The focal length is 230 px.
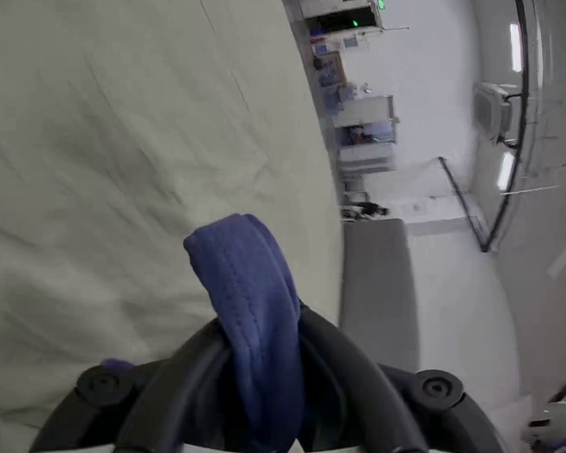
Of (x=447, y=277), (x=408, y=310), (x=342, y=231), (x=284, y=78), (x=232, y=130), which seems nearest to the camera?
(x=232, y=130)

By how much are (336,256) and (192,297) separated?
113.7 cm

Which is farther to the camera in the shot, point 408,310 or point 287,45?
point 408,310

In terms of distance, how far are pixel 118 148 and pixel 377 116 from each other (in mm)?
7820

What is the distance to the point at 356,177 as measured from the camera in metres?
7.30

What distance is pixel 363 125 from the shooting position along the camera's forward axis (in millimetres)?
6937

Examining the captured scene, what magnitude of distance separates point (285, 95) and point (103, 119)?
0.66 metres

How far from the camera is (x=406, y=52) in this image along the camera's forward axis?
15.387 ft

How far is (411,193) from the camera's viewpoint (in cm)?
810.3

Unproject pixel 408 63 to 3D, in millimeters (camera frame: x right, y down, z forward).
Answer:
(3817, -4635, 4896)

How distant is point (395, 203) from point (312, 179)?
8.63m

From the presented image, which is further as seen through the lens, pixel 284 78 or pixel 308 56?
pixel 308 56

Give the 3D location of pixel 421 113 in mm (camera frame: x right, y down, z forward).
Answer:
(4553, -3493, 5919)

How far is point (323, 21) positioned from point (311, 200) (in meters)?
7.22

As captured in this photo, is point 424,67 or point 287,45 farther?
point 424,67

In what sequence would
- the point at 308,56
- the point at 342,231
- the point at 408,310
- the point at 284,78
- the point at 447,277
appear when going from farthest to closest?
1. the point at 447,277
2. the point at 308,56
3. the point at 342,231
4. the point at 408,310
5. the point at 284,78

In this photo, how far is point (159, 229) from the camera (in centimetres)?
23.8

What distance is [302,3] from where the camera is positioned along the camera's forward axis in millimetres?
4304

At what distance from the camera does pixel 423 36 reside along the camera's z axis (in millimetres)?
4153

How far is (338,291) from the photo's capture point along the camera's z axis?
1323 mm

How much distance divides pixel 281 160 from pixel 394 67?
280.99 inches

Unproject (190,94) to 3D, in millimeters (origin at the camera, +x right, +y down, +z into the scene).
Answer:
(-136, -191, 280)

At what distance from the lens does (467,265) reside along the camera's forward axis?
6378 millimetres
